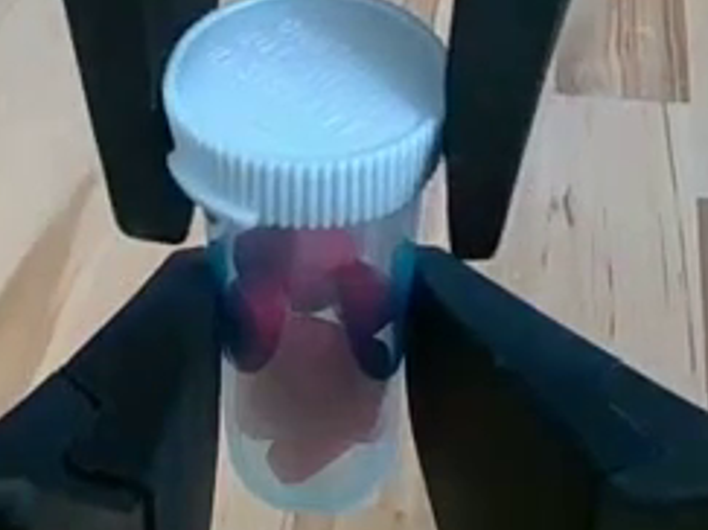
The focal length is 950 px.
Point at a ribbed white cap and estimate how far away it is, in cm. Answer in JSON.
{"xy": [304, 77], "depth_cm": 8.7}
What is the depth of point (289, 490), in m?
0.11
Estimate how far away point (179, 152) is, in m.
0.09
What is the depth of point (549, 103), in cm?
32.0
